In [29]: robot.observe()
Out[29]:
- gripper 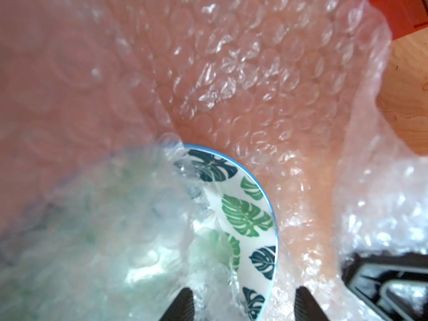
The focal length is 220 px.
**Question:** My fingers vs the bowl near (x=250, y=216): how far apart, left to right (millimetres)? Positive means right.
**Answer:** +8

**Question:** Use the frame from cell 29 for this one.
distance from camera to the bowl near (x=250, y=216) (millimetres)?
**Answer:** 157

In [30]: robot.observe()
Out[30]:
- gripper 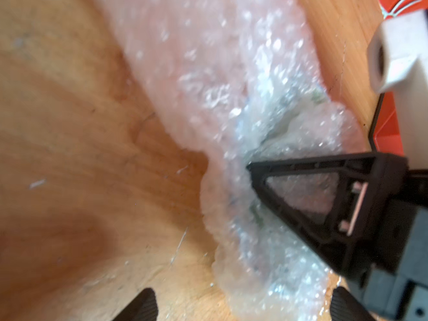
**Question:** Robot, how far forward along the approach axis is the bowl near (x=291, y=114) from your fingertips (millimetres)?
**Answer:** 79

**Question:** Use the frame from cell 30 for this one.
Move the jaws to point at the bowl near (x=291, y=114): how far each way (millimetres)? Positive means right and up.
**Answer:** +33, +58

